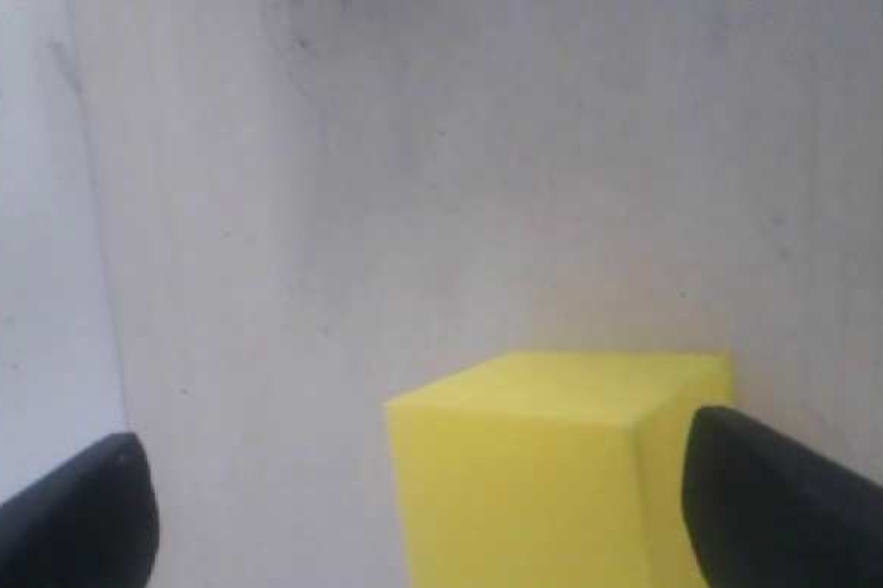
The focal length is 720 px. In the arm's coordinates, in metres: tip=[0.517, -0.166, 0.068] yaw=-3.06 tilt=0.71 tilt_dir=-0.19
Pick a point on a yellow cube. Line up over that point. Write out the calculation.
Yellow cube: at (557, 585)
Spot straight below the gripper: (509, 445)
Error right in the picture: about 0.012 m
Error up in the picture: about -0.026 m
Picture right, in the arm's axes = (cos(yaw), sin(yaw)) = (cos(-3.06), sin(-3.06)) = (-0.997, -0.082)
Picture up, in the arm's axes = (-sin(yaw), cos(yaw)) = (0.082, -0.997)
Move = error right * picture right + error up * picture up = 0.012 * (-0.997, -0.082) + (-0.026) * (0.082, -0.997) = (-0.014, 0.025) m
Target = tip + move = (0.517, -0.166) + (-0.014, 0.025) = (0.503, -0.141) m
Length of the move = sqrt((-0.014)^2 + 0.025^2) = 0.029 m
Already lined up (within 0.02 m)? 0.029 >= 0.02, so no
